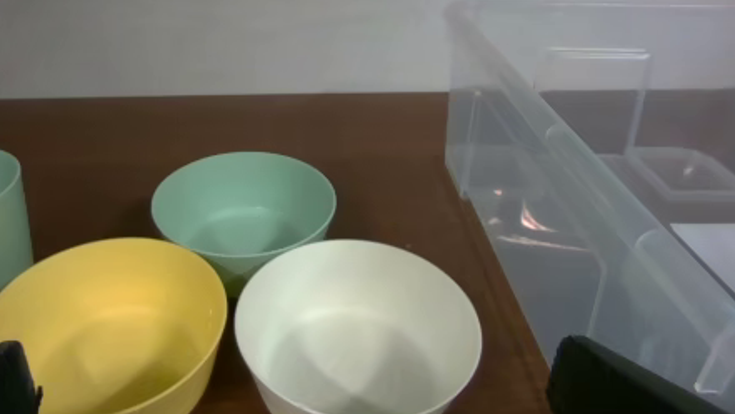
In order to align with the mint-green bowl @ (247, 202), should the arm translate left or right? Answer in JSON.
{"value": "left"}
Where does the white bowl @ (357, 326) sit laterally compared with the fingertips? (in mm) Answer in JSON. Use signs: + is right.
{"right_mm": 35}
Is the yellow bowl @ (114, 309) leftward or rightward of the gripper? Answer in JSON.
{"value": "left"}
If the end effector travels 200 mm straight along where it's pointed, does it stop short of the mint-green bowl @ (247, 202)? Answer in JSON.
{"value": true}
How much approach distance remains between the fingertips and the white bowl @ (357, 326)? (in mm) Answer in JSON.
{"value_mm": 177}
